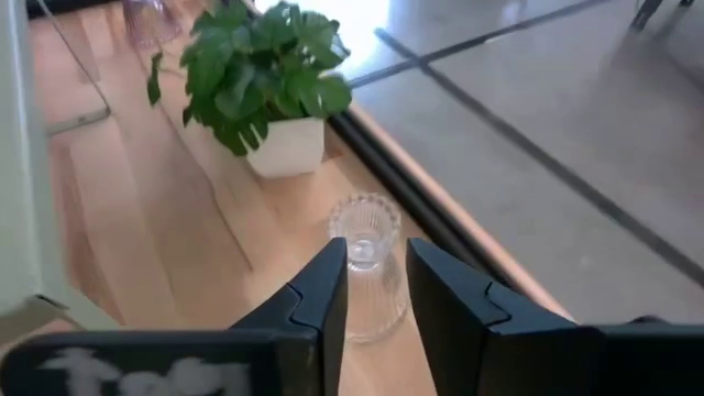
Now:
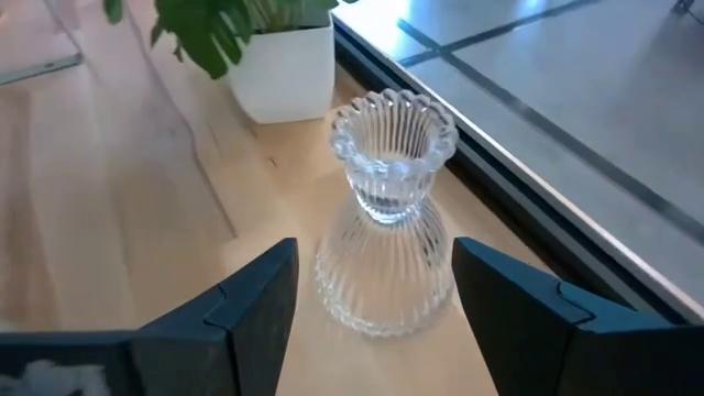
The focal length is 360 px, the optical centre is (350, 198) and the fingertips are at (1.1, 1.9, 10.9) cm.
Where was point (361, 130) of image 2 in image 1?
[346, 220]
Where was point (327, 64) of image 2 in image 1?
[319, 139]
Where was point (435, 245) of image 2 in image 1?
[390, 280]
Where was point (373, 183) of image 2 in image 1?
[355, 255]
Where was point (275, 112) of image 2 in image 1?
[278, 171]
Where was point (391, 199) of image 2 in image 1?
[365, 262]
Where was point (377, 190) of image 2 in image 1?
[358, 258]
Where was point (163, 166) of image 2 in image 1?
[190, 212]
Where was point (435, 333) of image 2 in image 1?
[393, 340]
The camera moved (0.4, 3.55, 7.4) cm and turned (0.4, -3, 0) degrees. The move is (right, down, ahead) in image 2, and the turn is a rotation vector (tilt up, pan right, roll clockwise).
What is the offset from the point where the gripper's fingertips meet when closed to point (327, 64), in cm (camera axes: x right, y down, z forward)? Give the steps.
Match in image 1: (319, 139)
Lens distortion: small
Corrected for the turn = (319, 139) rotated by (-0.4, 3, 0) degrees = (338, 142)
Shift in y = 142 - 64 = 78 px
Pixels from centre = 142 - 198 = -56 px
Depth = (focal length * move down - pixels from centre * move ahead) / shift = (360 * 3.55 - (-56) * 7.4) / 78 = (1278 - (-414.4)) / 78 = 1692.4 / 78 = 21.7 cm
Right of the camera = (x - centre x) * depth / focal length = (327 - 350) * 21.7 / 360 = -1.4 cm
Down from the camera = (y - centre y) * depth / focal length = (64 - 198) * 21.7 / 360 = -8.1 cm
From the fingertips = (right, down, depth) - fingertips = (-1.4, -8.1, 21.7) - (1.1, 1.9, 10.9) = (-2.5, -10.0, 10.8) cm
Would closing now pinch that exact spot? no
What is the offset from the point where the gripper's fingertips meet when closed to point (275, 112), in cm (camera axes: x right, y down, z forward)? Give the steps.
Match in image 1: (278, 171)
Lens distortion: small
Corrected for the turn = (278, 171) rotated by (-0.4, 3, 0) degrees = (297, 174)
Shift in y = 174 - 112 = 62 px
Pixels from centre = 174 - 198 = -24 px
Depth = (focal length * move down - pixels from centre * move ahead) / shift = (360 * 3.55 - (-24) * 7.4) / 62 = (1278 - (-177.6)) / 62 = 1455.6 / 62 = 23.5 cm
Right of the camera = (x - centre x) * depth / focal length = (275 - 350) * 23.5 / 360 = -4.9 cm
Down from the camera = (y - centre y) * depth / focal length = (112 - 198) * 23.5 / 360 = -5.6 cm
From the fingertips = (right, down, depth) - fingertips = (-4.9, -5.6, 23.5) - (1.1, 1.9, 10.9) = (-6.0, -7.5, 12.6) cm
Would closing now pinch that exact spot? no
